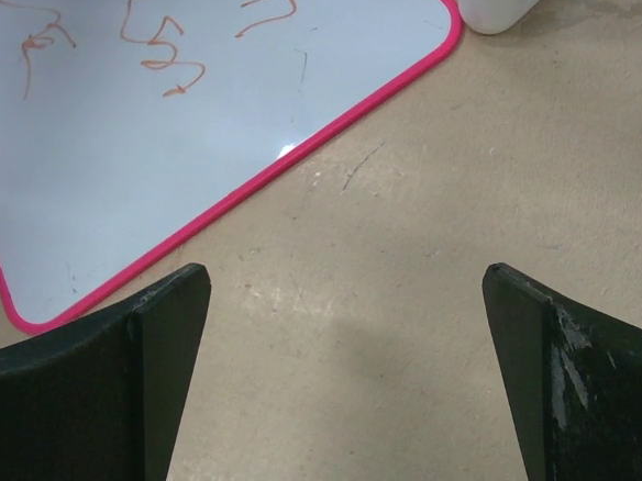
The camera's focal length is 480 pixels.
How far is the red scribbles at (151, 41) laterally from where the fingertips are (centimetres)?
12.2 centimetres to the left.

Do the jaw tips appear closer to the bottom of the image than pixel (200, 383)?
No.

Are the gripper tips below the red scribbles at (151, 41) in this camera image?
Yes.

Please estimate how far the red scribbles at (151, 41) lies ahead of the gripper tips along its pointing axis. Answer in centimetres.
Around 20.3 centimetres.

